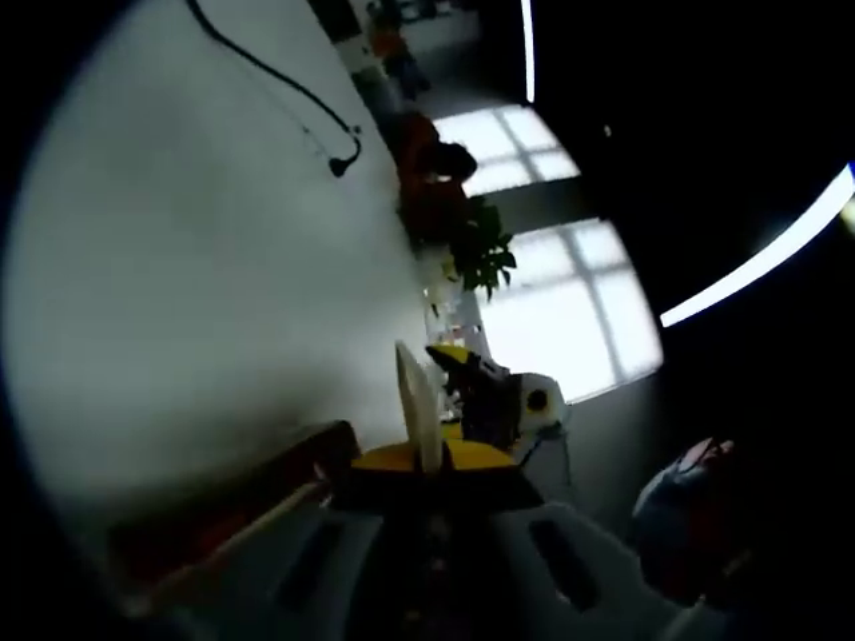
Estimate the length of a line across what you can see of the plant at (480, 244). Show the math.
Actual span ≈ 32.7 cm
Edge pixels: (469, 203), (494, 290)
Span in the image = √((494 − 469)² + (290 − 203)²) = 91 px
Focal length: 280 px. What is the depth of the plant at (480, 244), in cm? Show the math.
Depth = focal length × actual span ÷ span in the image = 280 × 32.7 ÷ 91 = 100.6 cm
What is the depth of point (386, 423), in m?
0.38
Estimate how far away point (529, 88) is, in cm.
272.1
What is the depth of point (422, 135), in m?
1.17
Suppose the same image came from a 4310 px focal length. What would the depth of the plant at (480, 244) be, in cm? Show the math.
Depth = focal length × actual span ÷ span in the image = 4310 × 32.7 ÷ 91 = 1548.8 cm
